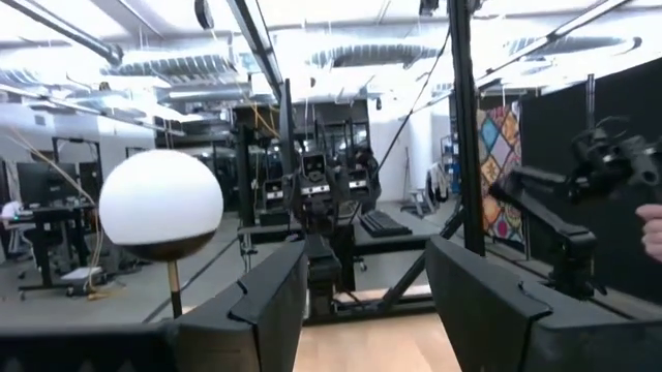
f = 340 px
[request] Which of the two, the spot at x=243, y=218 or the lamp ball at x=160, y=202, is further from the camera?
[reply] The spot at x=243, y=218
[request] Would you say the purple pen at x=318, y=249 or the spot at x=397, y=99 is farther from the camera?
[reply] Not visible
